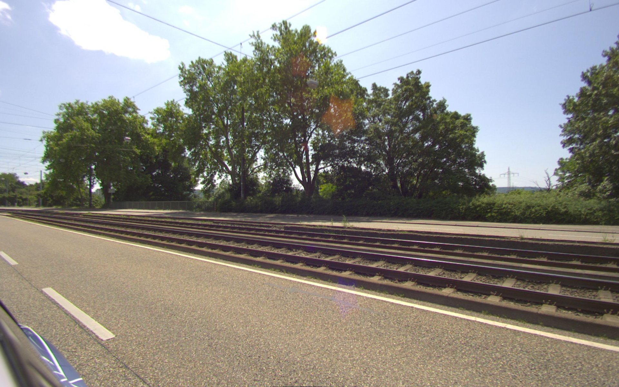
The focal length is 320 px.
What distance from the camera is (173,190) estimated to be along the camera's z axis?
2684 inches

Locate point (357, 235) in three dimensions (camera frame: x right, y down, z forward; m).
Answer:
(2.09, 1.65, 12.71)

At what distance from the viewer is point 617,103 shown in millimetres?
14757

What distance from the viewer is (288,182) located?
40.9 metres

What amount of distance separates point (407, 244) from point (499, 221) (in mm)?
10706

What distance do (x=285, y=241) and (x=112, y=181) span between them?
5649cm

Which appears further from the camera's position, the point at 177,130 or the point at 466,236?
the point at 177,130

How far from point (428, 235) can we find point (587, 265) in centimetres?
517

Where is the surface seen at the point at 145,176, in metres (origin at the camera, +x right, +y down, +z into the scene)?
(-32.13, -3.15, 65.01)

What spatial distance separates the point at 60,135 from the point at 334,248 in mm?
65824

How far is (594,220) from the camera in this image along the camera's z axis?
53.4 feet

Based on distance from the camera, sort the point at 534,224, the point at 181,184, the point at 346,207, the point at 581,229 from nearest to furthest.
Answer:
the point at 581,229 < the point at 534,224 < the point at 346,207 < the point at 181,184

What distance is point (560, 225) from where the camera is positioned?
56.6ft

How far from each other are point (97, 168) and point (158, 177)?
11846 mm

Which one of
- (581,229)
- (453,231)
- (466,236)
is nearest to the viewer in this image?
(466,236)

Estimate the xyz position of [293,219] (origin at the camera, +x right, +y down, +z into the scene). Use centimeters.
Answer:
(-92, 214, 2660)

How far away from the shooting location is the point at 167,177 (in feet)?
231

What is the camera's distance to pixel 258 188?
3763cm

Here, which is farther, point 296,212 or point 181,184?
point 181,184

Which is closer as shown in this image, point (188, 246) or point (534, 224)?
point (188, 246)

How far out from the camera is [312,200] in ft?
99.2

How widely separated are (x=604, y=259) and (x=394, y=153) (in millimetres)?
21200

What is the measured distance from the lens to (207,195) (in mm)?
44070
